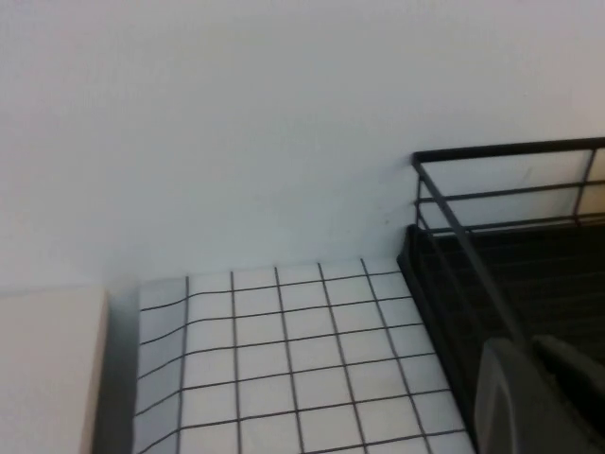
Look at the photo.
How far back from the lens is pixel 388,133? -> ~56.6cm.
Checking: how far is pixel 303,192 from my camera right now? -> ~59.4cm.
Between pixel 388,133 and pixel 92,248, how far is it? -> ~32.3cm.
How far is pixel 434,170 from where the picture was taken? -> ~60.7cm.
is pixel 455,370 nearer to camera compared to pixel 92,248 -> Yes.
